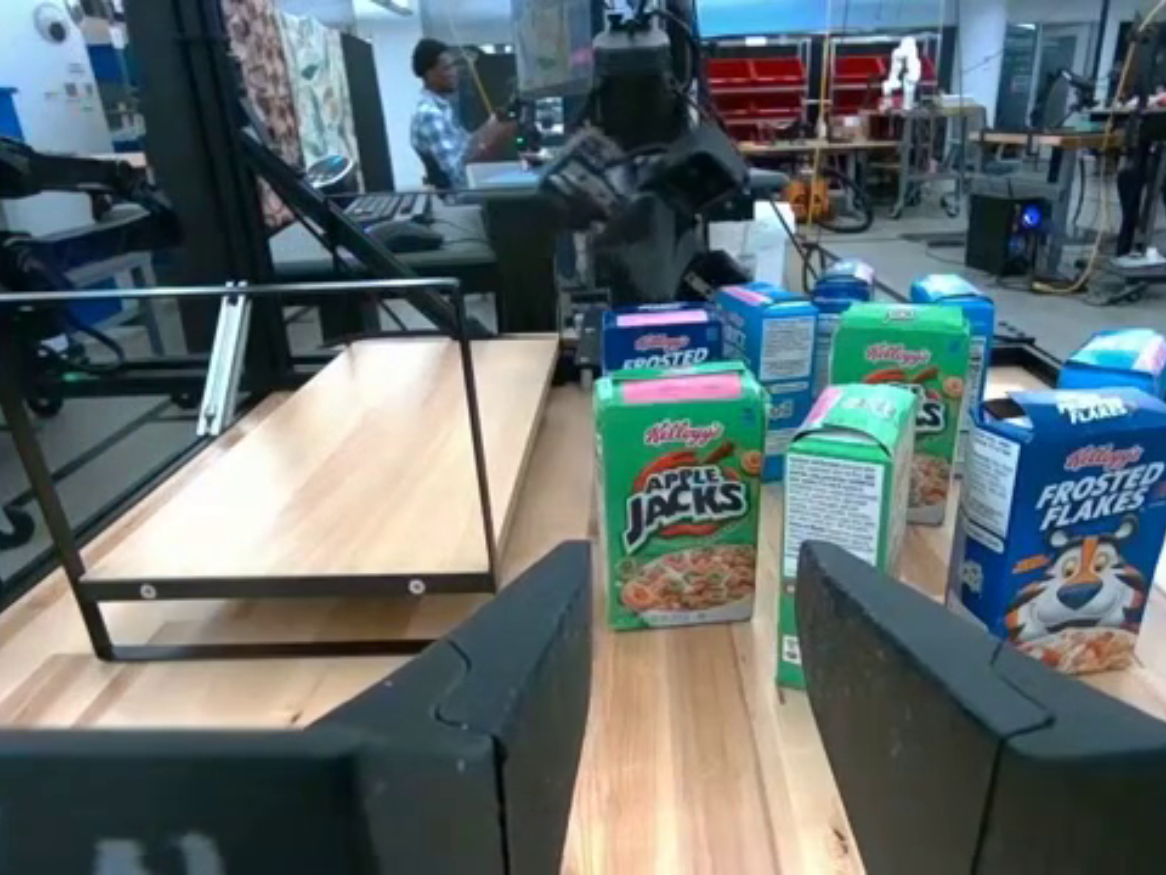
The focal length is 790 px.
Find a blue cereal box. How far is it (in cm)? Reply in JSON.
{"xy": [1077, 470], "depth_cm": 30.8}
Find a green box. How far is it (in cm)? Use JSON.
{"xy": [902, 343], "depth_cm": 44.7}
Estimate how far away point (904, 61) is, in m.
5.116
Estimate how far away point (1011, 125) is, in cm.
519.4
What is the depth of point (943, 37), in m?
5.066
